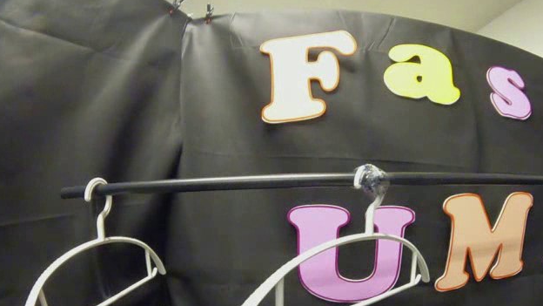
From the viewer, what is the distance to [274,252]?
0.621 meters

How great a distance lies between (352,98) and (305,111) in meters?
0.131

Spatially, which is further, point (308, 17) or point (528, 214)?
point (308, 17)

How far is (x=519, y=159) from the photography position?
566mm

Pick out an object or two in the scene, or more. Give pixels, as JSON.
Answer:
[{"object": "black rail", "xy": [277, 180]}]

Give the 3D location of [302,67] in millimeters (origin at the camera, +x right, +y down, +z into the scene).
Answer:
(77, -274, 745)

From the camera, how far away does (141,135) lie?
633 mm

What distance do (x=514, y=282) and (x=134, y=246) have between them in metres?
1.011

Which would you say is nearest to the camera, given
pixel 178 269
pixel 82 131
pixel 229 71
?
pixel 82 131

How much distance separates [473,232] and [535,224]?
0.248 metres

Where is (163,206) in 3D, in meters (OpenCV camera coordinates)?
(-0.285, 0.143, 0.675)

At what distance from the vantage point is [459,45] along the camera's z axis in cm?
69.7

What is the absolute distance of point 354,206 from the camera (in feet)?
2.033

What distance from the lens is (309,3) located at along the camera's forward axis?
87.7 cm

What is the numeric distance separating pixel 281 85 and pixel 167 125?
0.325 meters

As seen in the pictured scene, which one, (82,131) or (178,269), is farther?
(178,269)

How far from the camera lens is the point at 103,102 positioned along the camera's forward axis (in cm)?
54.1

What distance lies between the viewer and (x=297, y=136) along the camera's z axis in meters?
0.691
